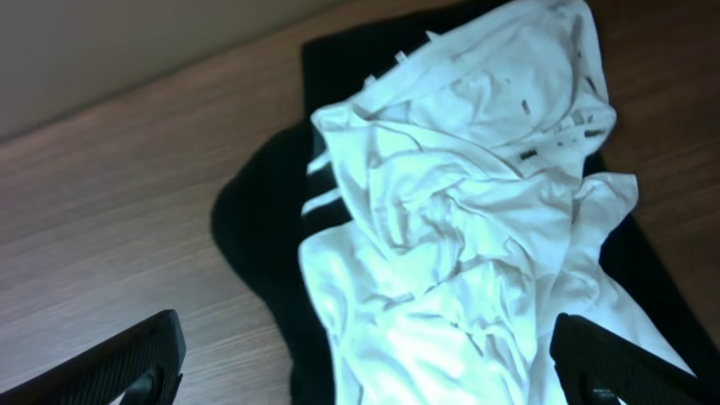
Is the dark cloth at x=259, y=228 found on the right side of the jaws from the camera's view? nope
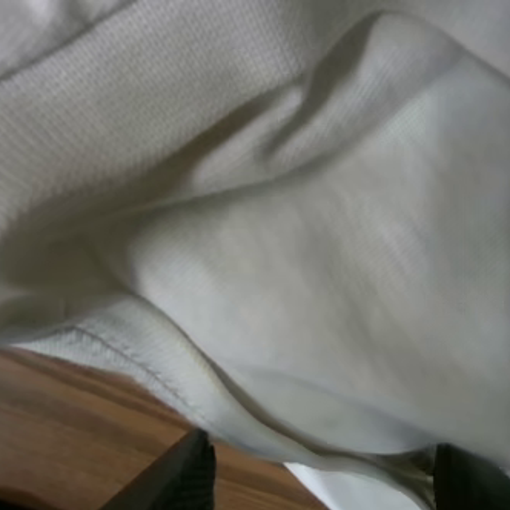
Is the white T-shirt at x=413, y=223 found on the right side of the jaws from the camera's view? yep
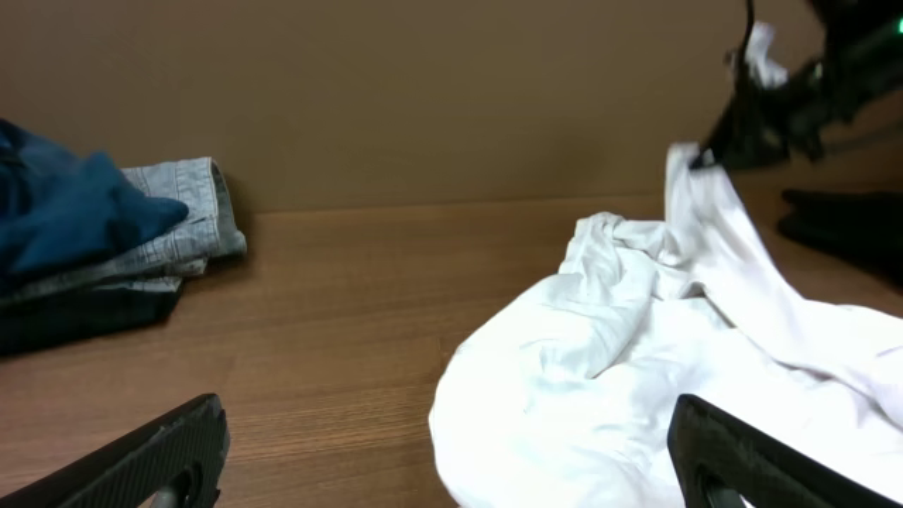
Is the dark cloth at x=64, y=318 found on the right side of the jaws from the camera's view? nope
